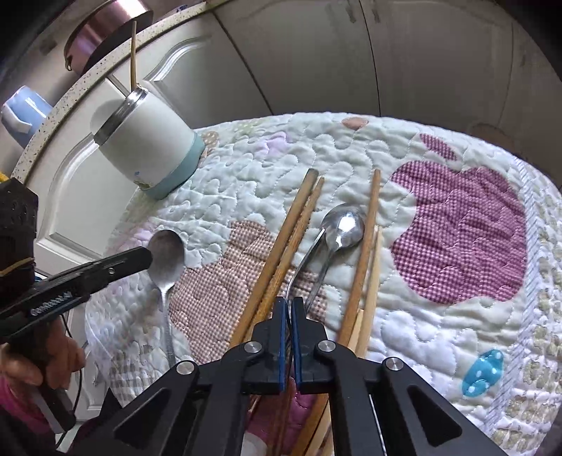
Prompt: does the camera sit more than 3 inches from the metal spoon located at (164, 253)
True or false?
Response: True

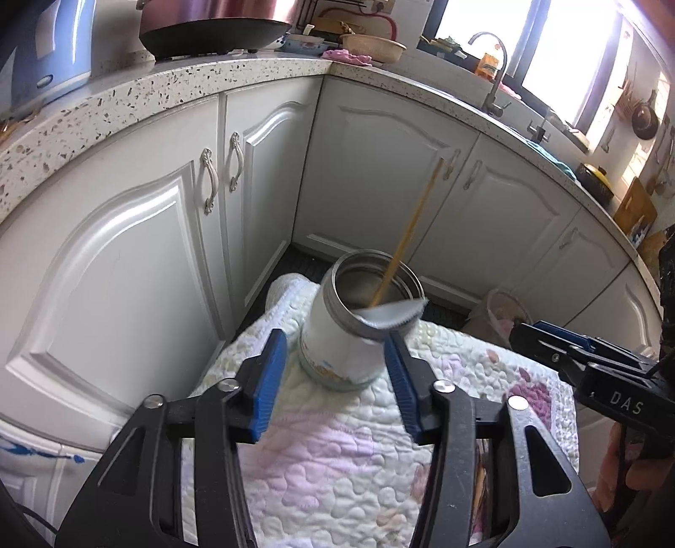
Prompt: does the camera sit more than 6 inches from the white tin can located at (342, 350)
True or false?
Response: True

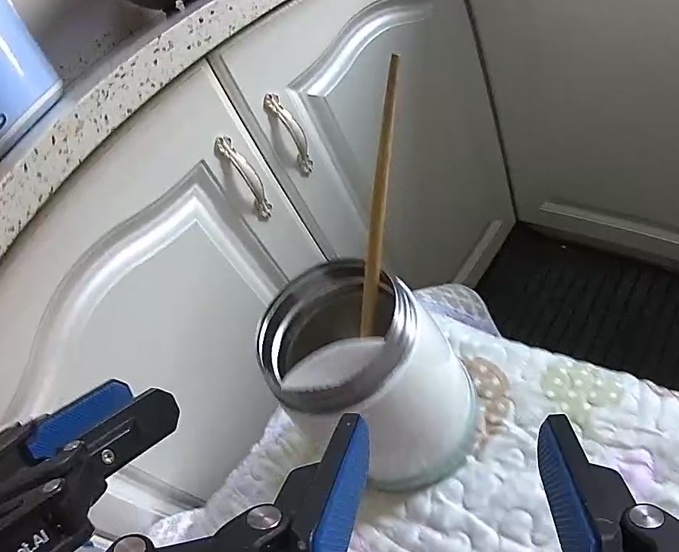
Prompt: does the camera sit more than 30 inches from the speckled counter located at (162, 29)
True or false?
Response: False

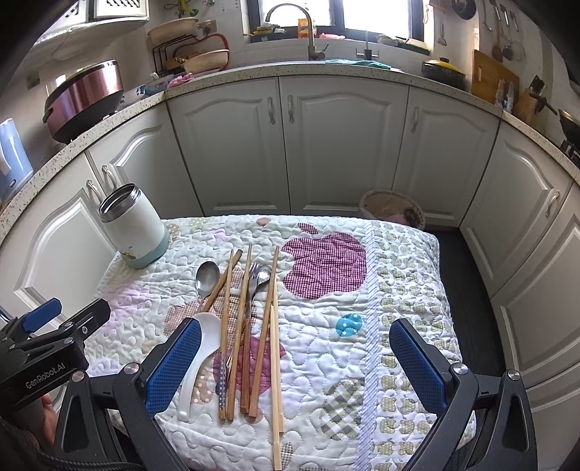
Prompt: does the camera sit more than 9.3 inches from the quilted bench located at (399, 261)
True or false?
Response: True

